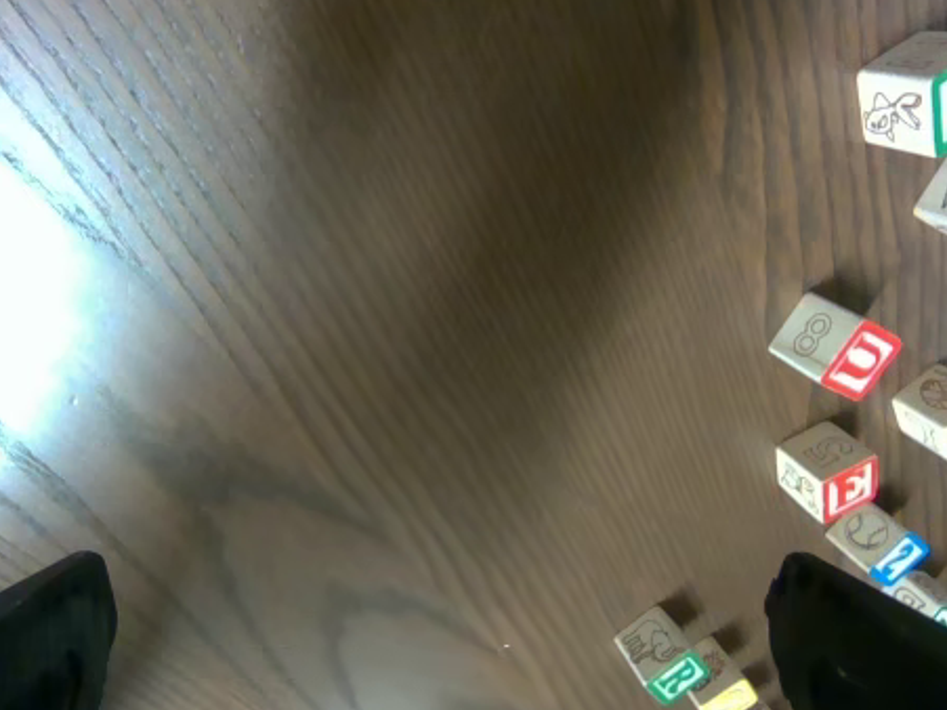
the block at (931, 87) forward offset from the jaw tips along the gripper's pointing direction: 170 mm
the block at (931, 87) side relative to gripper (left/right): Right
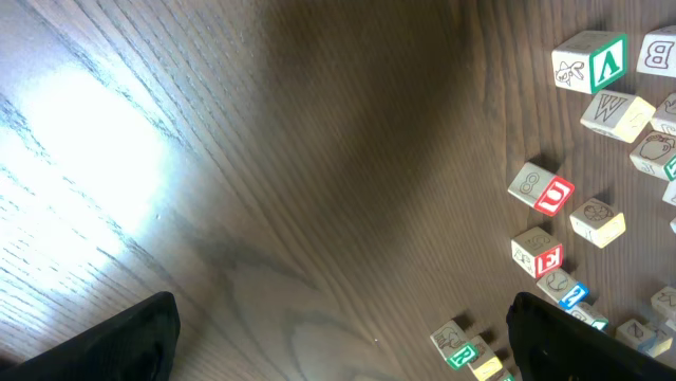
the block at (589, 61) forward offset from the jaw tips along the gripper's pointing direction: 171 mm
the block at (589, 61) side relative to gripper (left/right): Right
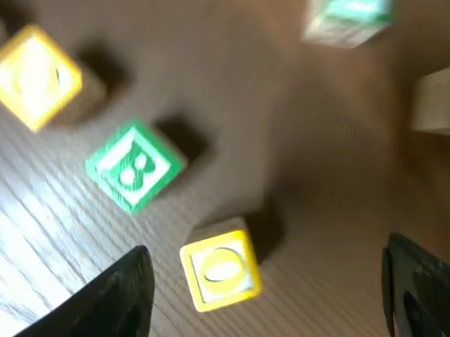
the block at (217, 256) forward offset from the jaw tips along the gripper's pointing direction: 41 mm
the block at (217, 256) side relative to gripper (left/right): Left
